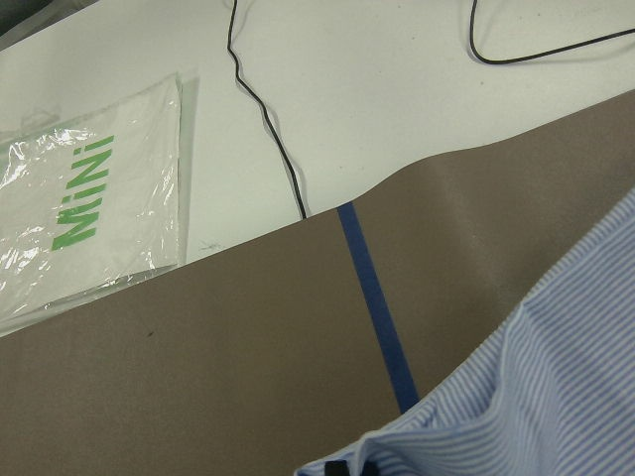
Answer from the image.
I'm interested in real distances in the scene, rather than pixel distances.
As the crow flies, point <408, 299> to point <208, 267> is 13cm.
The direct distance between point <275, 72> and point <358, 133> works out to 15cm.
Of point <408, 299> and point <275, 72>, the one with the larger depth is point <275, 72>.
